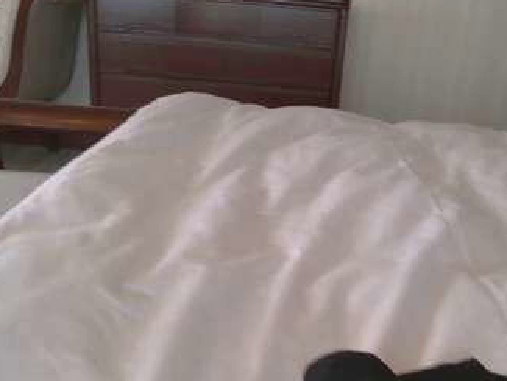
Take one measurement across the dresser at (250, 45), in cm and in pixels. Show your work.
True size ≈ 114.1 cm
Endpoints: (89, 41), (343, 48)
Size in pixels = √((343 − 89)² + (48 − 41)²) = 254 px
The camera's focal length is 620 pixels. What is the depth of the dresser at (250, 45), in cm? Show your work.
Distance = focal length × true size / size in pixels = 620 × 114.1 / 254 = 278.5 cm
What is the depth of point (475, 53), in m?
3.304
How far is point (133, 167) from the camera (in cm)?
80.3
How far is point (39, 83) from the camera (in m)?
2.748
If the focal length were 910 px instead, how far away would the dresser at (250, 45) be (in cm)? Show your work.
Distance = focal length × true size / size in pixels = 910 × 114.1 / 254 = 408.8 cm
